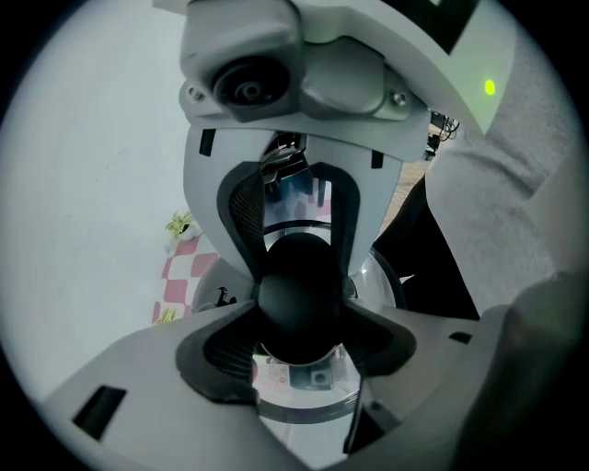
distance from camera to the spot at 393,138 - 2.1 in
nearer the camera, the spot at 367,195 or the spot at 375,120 - the spot at 375,120
camera range to the spot at 333,155 - 2.5 in
which nearer the spot at 224,190 vs the spot at 323,213 - the spot at 224,190
depth of the spot at 400,190 - 58.7 in
the spot at 323,213 distance from the spot at 400,190 - 69.3 in
real distance the spot at 393,138 to the spot at 333,155 - 1.3 in
